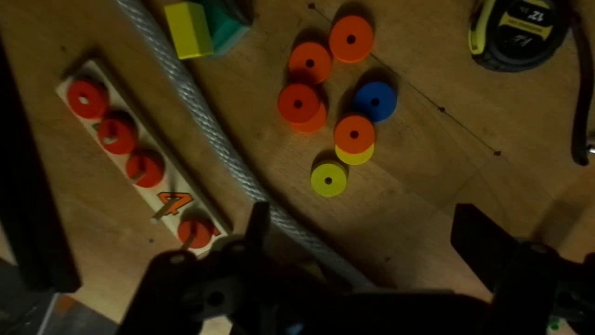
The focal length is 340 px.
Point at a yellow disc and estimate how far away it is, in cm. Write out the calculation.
Pixel: (329, 173)
Endpoints: (329, 160), (329, 197)
Size in pixels = 197 − 160 = 37 px
True size ≈ 3.8 cm
Depth = focal length × true size ÷ size in pixels = 340 × 3.8 ÷ 37 = 34.9 cm
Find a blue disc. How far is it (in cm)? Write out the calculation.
Pixel: (374, 100)
Endpoints: (358, 90), (394, 111)
Size in pixels = √((394 − 358)² + (111 − 90)²) = 42 px
True size ≈ 3.7 cm
Depth = focal length × true size ÷ size in pixels = 340 × 3.7 ÷ 42 = 30.0 cm
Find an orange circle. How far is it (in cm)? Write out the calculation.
Pixel: (352, 33)
Endpoints: (330, 36), (373, 42)
Size in pixels = √((373 − 330)² + (42 − 36)²) = 43 px
True size ≈ 3.5 cm
Depth = focal length × true size ÷ size in pixels = 340 × 3.5 ÷ 43 = 27.7 cm
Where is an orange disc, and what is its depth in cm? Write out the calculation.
Pixel: (354, 129)
Endpoints: (334, 134), (375, 134)
Size in pixels = 375 − 334 = 41 px
True size ≈ 3.6 cm
Depth = focal length × true size ÷ size in pixels = 340 × 3.6 ÷ 41 = 29.9 cm
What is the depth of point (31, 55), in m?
0.326
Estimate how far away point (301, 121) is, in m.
0.301
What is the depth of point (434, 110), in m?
0.305
